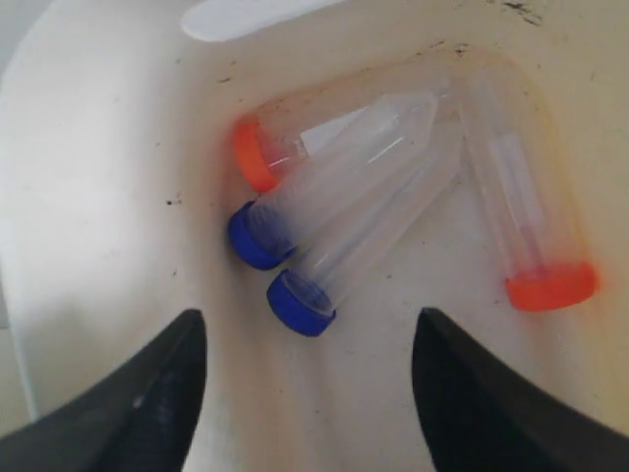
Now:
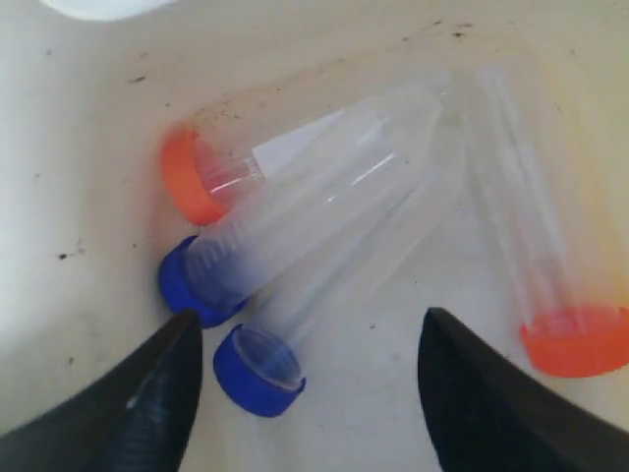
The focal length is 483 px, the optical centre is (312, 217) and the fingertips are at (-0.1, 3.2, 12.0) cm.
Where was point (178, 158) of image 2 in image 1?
[245, 141]
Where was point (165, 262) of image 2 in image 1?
[232, 219]
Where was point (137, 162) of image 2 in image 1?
[217, 141]
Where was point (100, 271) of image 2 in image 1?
[192, 217]
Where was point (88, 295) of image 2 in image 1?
[184, 232]
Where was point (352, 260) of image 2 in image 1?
[373, 222]
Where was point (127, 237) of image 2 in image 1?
[207, 197]
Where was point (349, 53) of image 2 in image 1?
[375, 63]
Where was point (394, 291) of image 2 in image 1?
[406, 249]
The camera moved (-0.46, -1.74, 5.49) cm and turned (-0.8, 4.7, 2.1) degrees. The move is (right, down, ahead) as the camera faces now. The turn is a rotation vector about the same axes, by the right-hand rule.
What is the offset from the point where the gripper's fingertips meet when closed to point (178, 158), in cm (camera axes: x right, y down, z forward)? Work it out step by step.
In image 1: (245, 141)
Lens distortion: small
With the camera's turn undone = (245, 141) rotated by (0.8, -4.7, -2.1) degrees = (201, 136)
Parallax in x = 201 - 178 = 23 px
Pixels from centre = 201 - 312 = -111 px
Depth = (focal length * move right - pixels from centre * move ahead) / parallax = (483 * (-0.46) - (-111) * 5.49) / 23 = (-222.18 - (-609.39)) / 23 = 387.21 / 23 = 16.8 cm
Right of the camera = (x - centre x) * depth / focal length = (178 - 312) * 16.8 / 483 = -4.7 cm
Down from the camera = (y - centre y) * depth / focal length = (158 - 217) * 16.8 / 483 = -2.1 cm
From the fingertips = (right, down, depth) - fingertips = (-4.7, -2.1, 16.8) - (-0.1, 3.2, 12.0) = (-4.6, -5.3, 4.8) cm
Between the fingers? no
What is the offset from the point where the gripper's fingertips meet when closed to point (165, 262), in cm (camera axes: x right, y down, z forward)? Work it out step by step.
In image 1: (232, 219)
Lens distortion: small
With the camera's turn undone = (232, 219) rotated by (0.8, -4.7, -2.1) degrees = (191, 216)
Parallax in y = 216 - 262 = -46 px
Pixels from centre = 216 - 217 = -1 px
Depth = (focal length * move down - pixels from centre * move ahead) / parallax = (483 * (-1.74) - (-1) * 5.49) / (-46) = (-840.42 - (-5.49)) / (-46) = -834.93 / (-46) = 18.2 cm
Right of the camera = (x - centre x) * depth / focal length = (165 - 312) * 18.2 / 483 = -5.5 cm
Down from the camera = (y - centre y) * depth / focal length = (262 - 217) * 18.2 / 483 = 1.7 cm
From the fingertips = (right, down, depth) - fingertips = (-5.5, 1.7, 18.2) - (-0.1, 3.2, 12.0) = (-5.4, -1.5, 6.2) cm
Between the fingers? no
